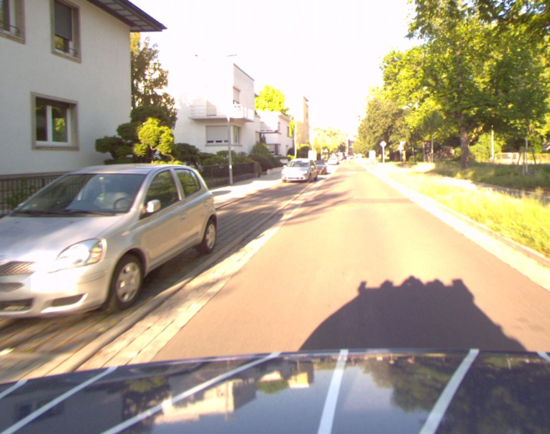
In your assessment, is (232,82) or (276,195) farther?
(232,82)

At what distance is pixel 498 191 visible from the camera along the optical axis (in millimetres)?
14529

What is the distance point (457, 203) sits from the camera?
11.4 m

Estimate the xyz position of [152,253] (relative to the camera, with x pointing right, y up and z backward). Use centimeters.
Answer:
(-139, -40, -502)

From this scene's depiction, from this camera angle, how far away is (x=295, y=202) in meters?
15.0

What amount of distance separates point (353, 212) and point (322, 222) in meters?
2.30

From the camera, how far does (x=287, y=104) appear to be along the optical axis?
68590mm

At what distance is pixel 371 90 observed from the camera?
59.3 metres

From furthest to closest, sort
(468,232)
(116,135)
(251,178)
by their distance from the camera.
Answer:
(251,178) → (116,135) → (468,232)

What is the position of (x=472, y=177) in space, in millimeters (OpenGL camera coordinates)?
(10974, 2089, -19724)

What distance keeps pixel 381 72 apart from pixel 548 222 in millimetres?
25681

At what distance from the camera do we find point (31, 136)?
42.5ft

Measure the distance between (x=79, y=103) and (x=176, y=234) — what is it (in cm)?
1165

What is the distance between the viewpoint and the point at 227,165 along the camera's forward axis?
26294 millimetres

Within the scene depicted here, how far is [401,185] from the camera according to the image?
64.7 feet

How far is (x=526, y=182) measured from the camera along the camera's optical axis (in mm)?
13841

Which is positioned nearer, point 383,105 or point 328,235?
point 328,235

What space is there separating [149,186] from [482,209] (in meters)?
8.32

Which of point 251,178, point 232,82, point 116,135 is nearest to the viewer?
point 116,135

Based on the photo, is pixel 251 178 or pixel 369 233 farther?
pixel 251 178

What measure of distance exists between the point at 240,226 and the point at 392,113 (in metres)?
44.9

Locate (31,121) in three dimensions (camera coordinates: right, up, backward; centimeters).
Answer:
(-721, 298, -1285)

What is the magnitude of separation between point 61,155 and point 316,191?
10.1 m
